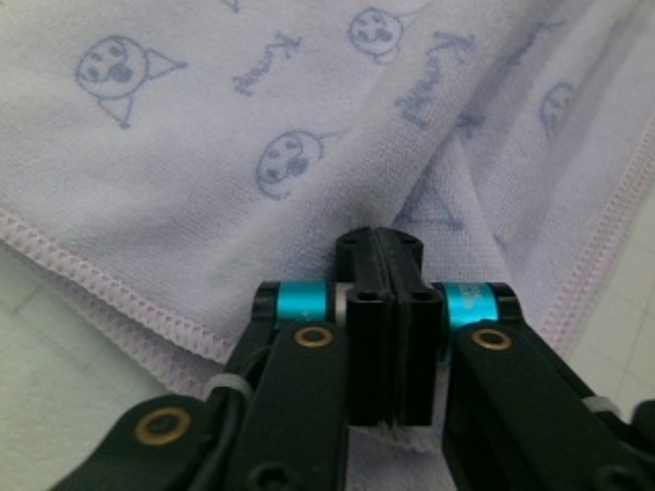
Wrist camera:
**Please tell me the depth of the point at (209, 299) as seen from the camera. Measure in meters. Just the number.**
0.094

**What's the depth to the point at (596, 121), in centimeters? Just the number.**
15.3

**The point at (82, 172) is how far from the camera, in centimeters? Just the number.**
10.0

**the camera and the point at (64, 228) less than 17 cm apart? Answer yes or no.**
Yes

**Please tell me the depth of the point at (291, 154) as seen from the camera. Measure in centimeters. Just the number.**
11.3

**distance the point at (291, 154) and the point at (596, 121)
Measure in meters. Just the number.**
0.112

